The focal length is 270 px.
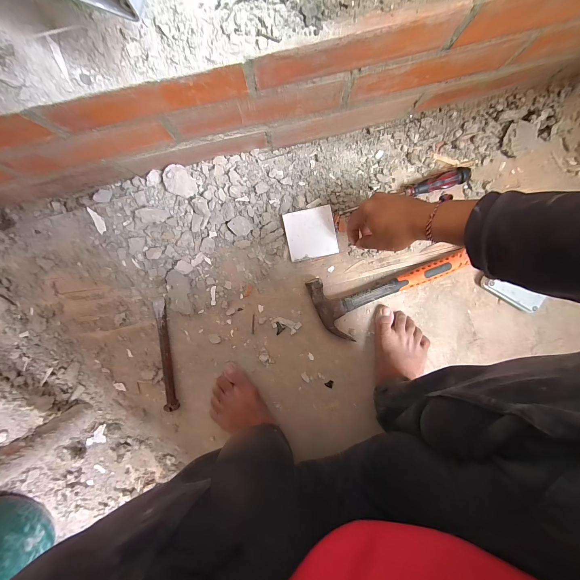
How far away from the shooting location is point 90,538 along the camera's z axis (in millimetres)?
179

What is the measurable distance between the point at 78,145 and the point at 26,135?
5.1cm

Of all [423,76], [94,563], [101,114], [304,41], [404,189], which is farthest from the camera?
[404,189]

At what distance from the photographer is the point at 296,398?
50.1 cm

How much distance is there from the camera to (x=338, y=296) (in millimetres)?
484

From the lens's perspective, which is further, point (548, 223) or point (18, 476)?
point (18, 476)

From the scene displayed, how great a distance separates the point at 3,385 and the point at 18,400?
0.120ft

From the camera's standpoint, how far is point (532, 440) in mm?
149

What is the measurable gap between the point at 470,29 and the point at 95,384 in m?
0.762

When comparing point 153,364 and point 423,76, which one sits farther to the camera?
point 153,364

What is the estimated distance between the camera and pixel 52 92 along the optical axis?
25.8 cm

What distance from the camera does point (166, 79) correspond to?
266 millimetres

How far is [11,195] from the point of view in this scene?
431mm

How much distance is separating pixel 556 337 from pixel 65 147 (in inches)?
33.14

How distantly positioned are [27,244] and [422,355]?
72.6 centimetres

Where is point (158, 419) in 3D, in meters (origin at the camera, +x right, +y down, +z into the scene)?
(-0.249, 0.243, 0.501)

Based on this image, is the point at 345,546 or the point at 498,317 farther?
the point at 498,317

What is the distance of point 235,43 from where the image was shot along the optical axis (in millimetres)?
258

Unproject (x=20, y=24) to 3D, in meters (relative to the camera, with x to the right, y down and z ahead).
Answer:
(-0.235, -0.230, 0.225)

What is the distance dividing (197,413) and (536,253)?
0.541 m

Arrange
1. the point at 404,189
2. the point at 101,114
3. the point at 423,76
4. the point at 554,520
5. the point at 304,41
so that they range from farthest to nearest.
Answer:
the point at 404,189
the point at 423,76
the point at 101,114
the point at 304,41
the point at 554,520

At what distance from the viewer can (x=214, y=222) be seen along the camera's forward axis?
460 millimetres

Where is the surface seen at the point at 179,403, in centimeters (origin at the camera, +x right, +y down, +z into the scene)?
(-20.8, 21.3, 50.0)
